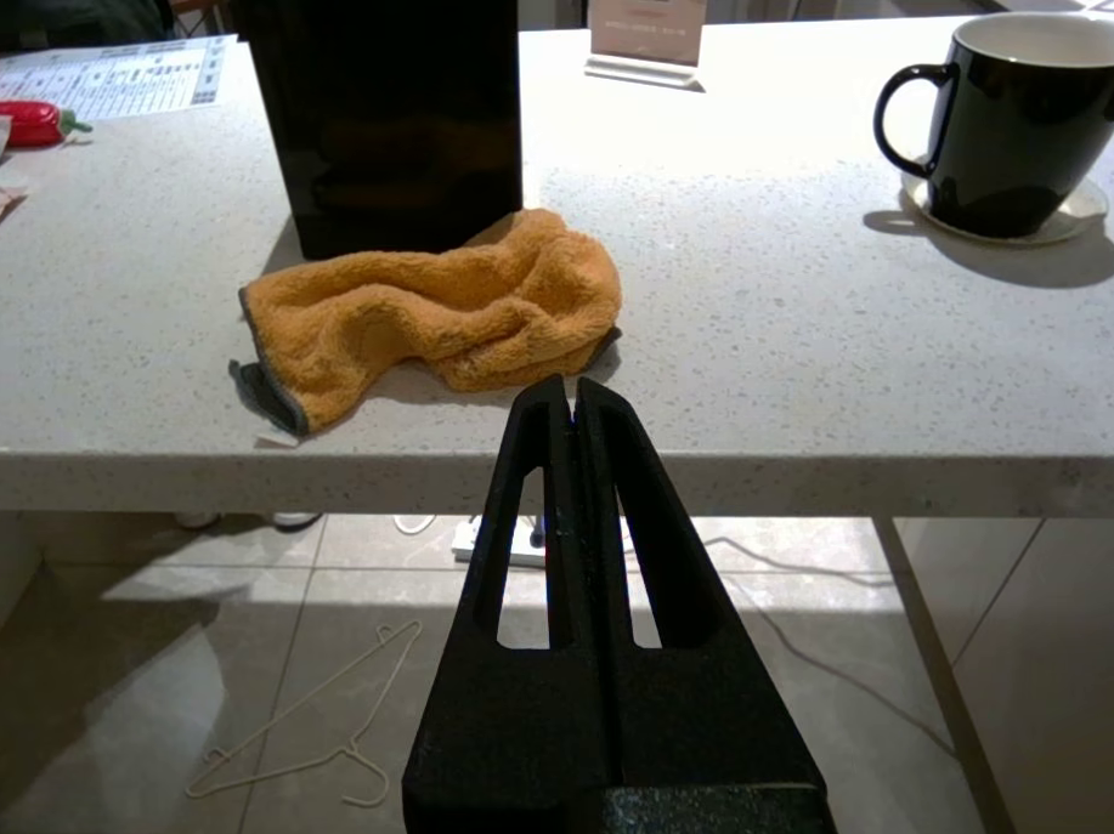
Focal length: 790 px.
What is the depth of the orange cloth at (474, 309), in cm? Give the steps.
True size ≈ 18.2 cm
Edges: (233, 369), (617, 275)
Size in pixels = √((617 − 233)² + (369 − 275)²) = 395 px
Depth = focal length × true size ÷ size in pixels = 790 × 18.2 ÷ 395 = 36.4 cm
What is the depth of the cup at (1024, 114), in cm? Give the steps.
True size ≈ 9.2 cm
Edges: (946, 61), (1093, 162)
Size in pixels = √((1093 − 946)² + (162 − 61)²) = 178 px
Depth = focal length × true size ÷ size in pixels = 790 × 9.2 ÷ 178 = 40.8 cm
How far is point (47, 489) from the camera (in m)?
0.350
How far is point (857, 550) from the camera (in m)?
1.295
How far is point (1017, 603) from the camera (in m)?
0.980
